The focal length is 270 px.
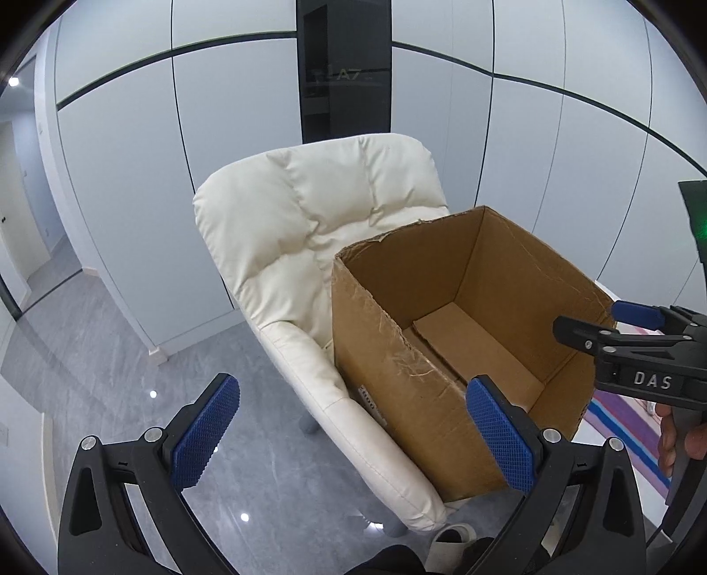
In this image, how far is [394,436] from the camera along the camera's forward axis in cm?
28.3

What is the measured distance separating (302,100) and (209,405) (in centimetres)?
90.1

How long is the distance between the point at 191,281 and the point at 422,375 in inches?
35.20

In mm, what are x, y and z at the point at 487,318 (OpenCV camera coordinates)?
(258, 37, 470)

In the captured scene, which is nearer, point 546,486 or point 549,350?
point 546,486

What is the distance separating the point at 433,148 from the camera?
1088 mm

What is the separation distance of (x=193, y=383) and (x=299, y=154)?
2.836 feet

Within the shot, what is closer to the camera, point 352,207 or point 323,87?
point 352,207

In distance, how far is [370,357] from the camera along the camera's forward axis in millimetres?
261

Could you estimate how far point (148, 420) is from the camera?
710 millimetres

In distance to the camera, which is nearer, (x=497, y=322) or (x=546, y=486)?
(x=546, y=486)

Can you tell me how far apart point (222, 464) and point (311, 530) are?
1.098 ft

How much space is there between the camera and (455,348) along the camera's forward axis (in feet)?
1.459

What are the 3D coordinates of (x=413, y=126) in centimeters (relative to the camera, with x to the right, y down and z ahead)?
(26.1, -72.4, 95.5)

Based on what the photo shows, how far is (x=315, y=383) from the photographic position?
28.9cm

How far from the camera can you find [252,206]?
35.7cm

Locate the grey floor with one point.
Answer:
(110,354)

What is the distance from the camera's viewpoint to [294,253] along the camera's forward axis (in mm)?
426
